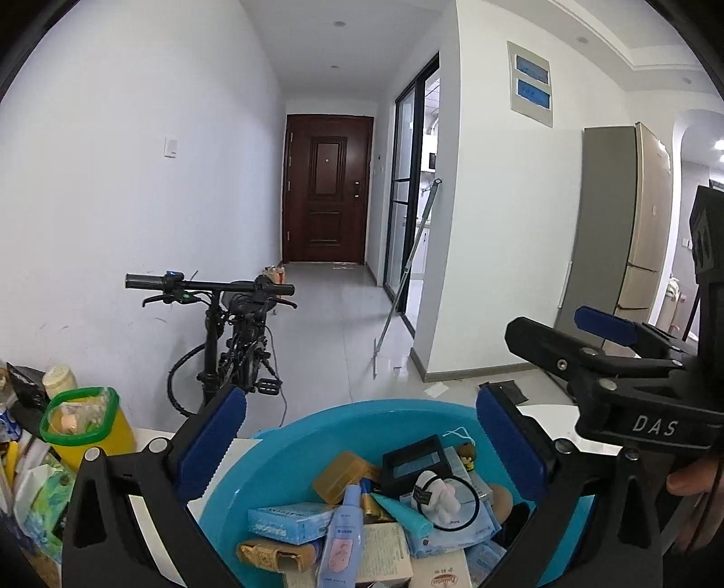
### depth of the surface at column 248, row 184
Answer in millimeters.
Around 1962 millimeters.

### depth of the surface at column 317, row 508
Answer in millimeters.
Around 207 millimeters.

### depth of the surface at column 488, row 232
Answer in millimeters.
Around 1340 millimeters.

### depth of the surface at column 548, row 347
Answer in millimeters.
Around 101 millimeters.

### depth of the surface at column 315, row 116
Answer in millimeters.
Around 3189 millimeters.

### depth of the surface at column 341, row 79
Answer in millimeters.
Around 2447 millimeters.

